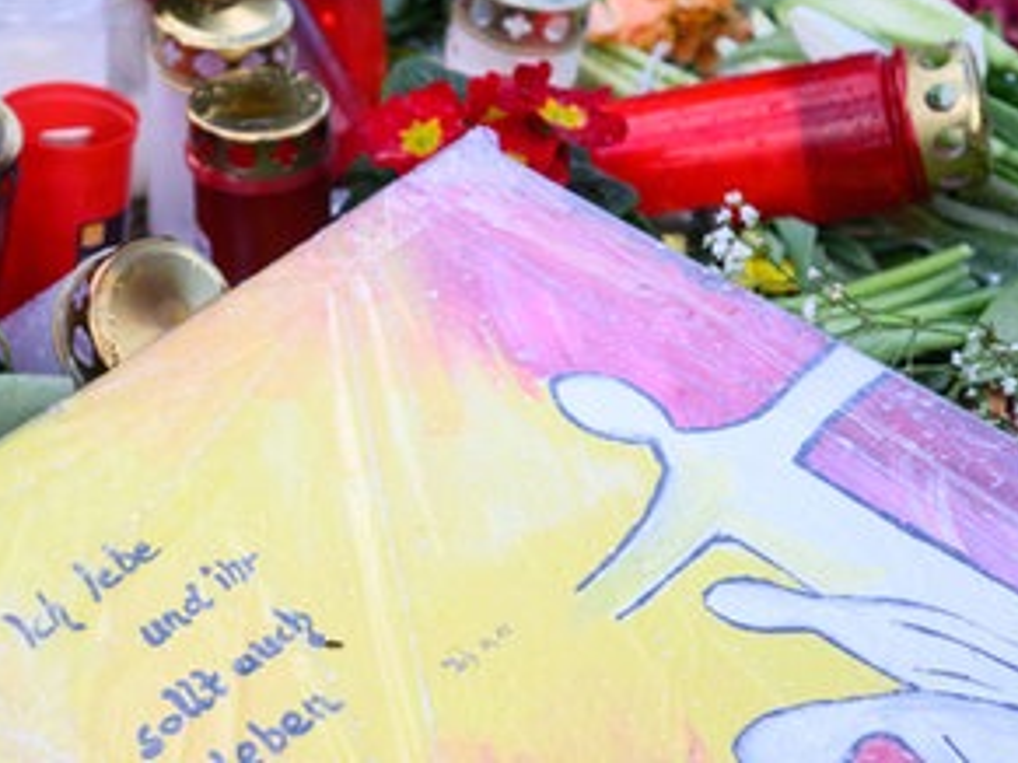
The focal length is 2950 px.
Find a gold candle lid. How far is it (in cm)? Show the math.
Pixel: (131, 302)
Edges: (57, 348), (204, 257)
Size in pixels = √((204 − 57)² + (348 − 257)²) = 173 px
Physical size ≈ 5.8 cm
Distance from the camera = focal length × physical size / size in pixels = 2950 × 5.8 / 173 = 98.9 cm
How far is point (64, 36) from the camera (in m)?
1.17
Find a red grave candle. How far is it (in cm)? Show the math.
Pixel: (806, 138)
Edges: (596, 159), (984, 120)
Size in pixels = √((984 − 596)² + (159 − 120)²) = 390 px
Physical size ≈ 15.6 cm
Distance from the camera = focal length × physical size / size in pixels = 2950 × 15.6 / 390 = 118.0 cm
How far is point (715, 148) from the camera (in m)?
1.18
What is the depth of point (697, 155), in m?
1.18
